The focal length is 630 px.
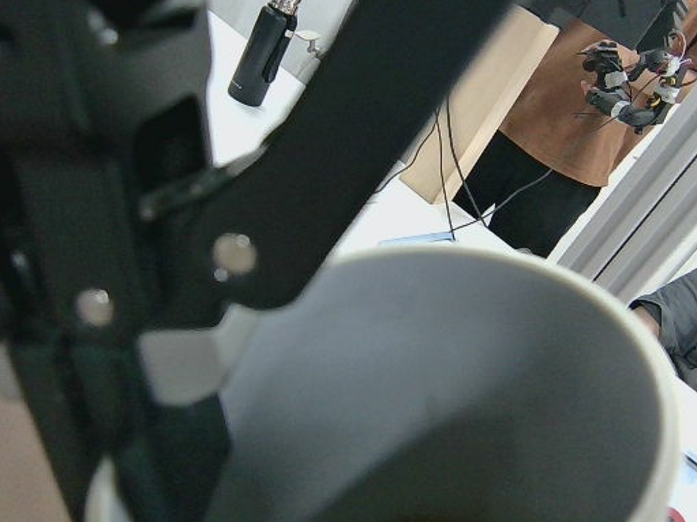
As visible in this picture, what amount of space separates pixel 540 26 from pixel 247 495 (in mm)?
1115

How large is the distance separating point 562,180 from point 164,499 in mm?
1535

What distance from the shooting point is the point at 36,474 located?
1.187ft

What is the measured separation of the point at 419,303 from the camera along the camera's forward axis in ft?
0.408

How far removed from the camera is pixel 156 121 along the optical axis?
0.086 metres

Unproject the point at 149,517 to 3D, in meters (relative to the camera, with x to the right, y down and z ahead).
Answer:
(-0.033, 0.043, 0.109)

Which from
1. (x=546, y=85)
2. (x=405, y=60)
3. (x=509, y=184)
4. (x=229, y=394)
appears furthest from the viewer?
(x=509, y=184)

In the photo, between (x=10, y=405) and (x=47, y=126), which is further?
(x=10, y=405)

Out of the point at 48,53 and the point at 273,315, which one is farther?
the point at 273,315

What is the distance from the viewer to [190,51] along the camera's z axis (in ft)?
0.289

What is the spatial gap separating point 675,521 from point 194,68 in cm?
77.8

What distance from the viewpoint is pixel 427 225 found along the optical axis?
1.166 meters

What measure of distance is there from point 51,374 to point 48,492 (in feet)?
1.029

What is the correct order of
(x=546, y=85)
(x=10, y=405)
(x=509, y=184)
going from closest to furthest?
1. (x=10, y=405)
2. (x=546, y=85)
3. (x=509, y=184)

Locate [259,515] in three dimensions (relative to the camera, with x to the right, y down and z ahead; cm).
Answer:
(-1.7, 4.9, 12.5)

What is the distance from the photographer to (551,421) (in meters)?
0.119

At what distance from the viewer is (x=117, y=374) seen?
9.2cm

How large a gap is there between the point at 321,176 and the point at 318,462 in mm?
77

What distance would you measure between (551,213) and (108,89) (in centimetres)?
158.4

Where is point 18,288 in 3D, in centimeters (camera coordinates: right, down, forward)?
(-4.4, 0.4, 8.6)

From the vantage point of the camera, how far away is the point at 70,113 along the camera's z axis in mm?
70

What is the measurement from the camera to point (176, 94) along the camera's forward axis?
8.7 cm
